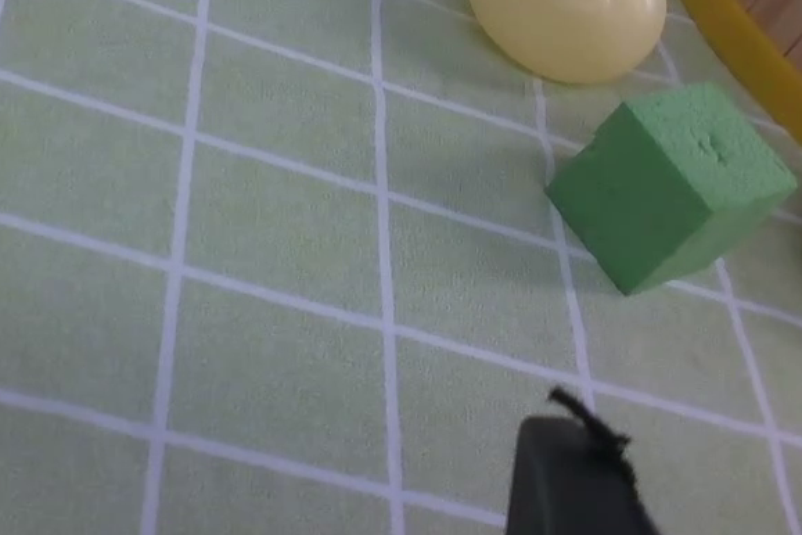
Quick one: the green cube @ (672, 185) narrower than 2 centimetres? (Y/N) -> N
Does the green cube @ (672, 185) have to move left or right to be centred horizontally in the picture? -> left
